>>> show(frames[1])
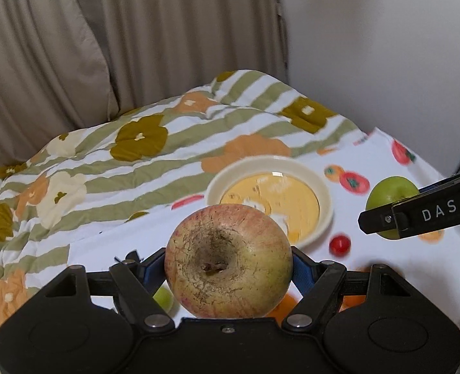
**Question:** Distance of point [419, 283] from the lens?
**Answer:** It's about 24.8 cm away.

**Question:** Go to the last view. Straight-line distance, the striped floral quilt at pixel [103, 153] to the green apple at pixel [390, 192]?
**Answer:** 100.7 cm

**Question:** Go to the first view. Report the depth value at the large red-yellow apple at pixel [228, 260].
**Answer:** I'd estimate 11.2 cm.

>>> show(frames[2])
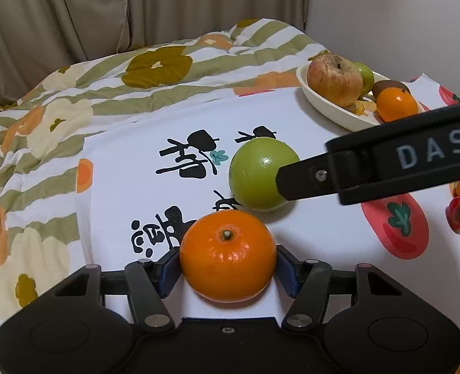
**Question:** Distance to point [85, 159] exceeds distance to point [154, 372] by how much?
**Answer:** 19.6 cm farther.

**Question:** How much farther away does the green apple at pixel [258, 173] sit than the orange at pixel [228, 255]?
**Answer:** The green apple at pixel [258, 173] is 4.2 cm farther back.

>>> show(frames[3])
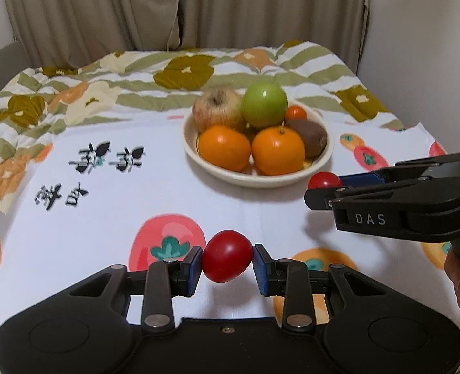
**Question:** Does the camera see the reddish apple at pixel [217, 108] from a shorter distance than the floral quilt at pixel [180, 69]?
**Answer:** yes

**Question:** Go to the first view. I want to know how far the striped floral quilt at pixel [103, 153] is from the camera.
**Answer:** Depth: 90.6 cm.

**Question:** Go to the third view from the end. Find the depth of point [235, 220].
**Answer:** I'd say 11.9 cm.

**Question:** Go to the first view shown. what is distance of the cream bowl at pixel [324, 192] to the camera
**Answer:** 36.7 cm or so.

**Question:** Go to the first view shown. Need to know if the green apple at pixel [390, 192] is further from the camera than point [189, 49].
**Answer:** no

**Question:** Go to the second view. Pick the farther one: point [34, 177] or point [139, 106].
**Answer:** I'd go with point [139, 106].

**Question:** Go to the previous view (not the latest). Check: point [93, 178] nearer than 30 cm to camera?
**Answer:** yes

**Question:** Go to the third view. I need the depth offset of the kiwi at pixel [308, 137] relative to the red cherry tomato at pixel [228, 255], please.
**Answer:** 14.2 cm farther.

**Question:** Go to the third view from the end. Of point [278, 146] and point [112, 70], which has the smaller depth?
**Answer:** Point [278, 146] is closest.

